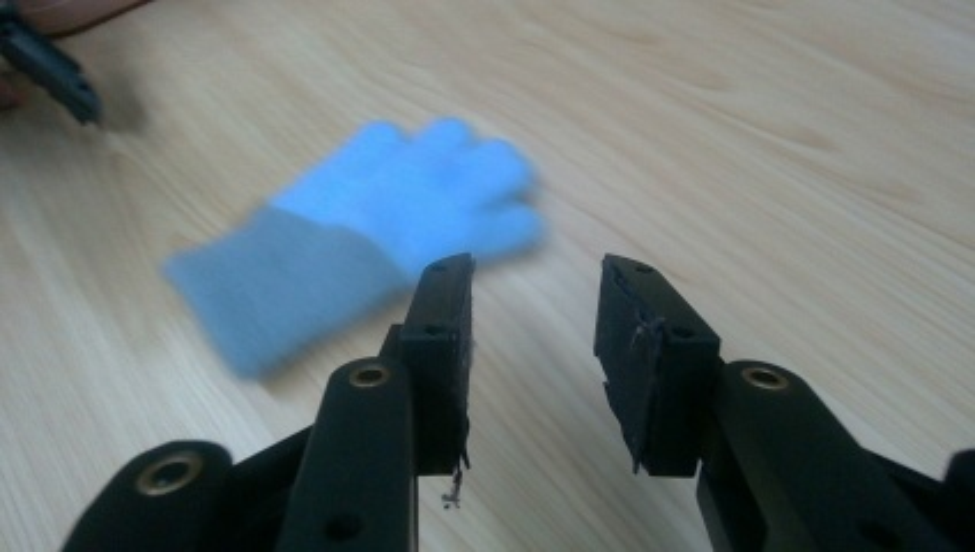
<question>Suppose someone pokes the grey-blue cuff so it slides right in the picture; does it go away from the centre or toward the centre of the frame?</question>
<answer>toward the centre</answer>
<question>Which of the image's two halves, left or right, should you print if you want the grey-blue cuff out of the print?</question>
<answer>right</answer>
